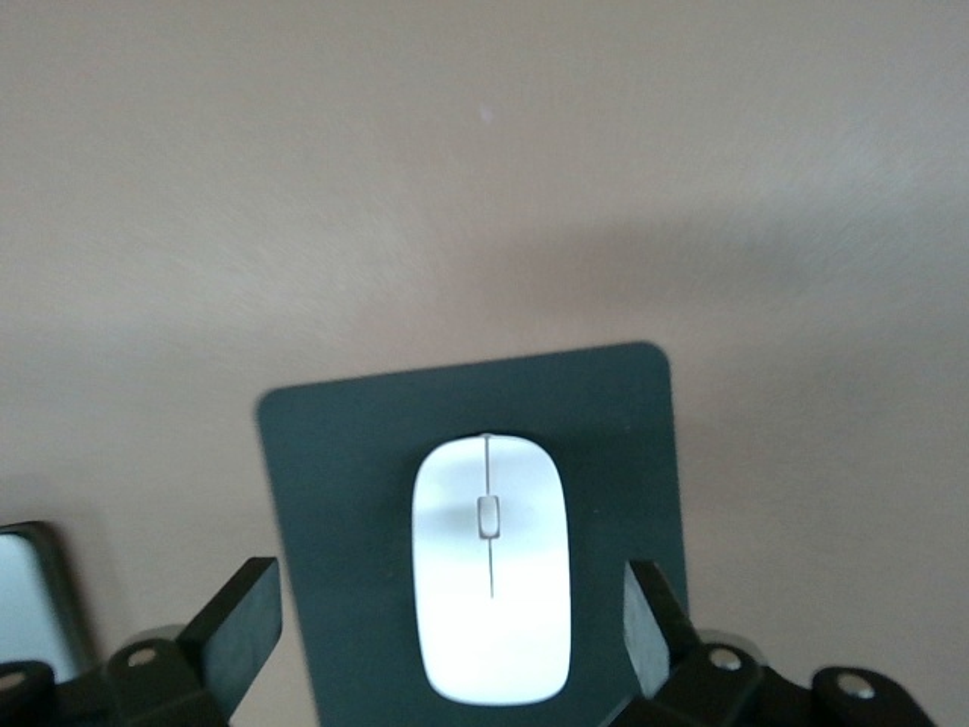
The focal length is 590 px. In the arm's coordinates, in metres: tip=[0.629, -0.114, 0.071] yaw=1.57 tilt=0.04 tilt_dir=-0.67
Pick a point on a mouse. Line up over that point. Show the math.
Mouse: pixel (494, 582)
Spot straight below the gripper: (464, 523)
Gap right in the image ≈ 0.010 m
Gap up in the image ≈ -0.023 m
Image right, in the arm's axes = (cos(yaw), sin(yaw)) = (cos(1.57), sin(1.57)) = (0.001, 1.000)
Image up, in the arm's axes = (-sin(yaw), cos(yaw)) = (-1.000, 0.001)
Move = gap right * image right + gap up * image up = 0.010 * (0.001, 1.000) + (-0.023) * (-1.000, 0.001) = (0.023, 0.010) m
Target = tip + move = (0.629, -0.114) + (0.023, 0.010) = (0.652, -0.104) m
Length of the move = sqrt(0.023^2 + 0.010^2) = 0.025 m
Lined up before moving (within 0.02 m)? 0.025 >= 0.02, so no
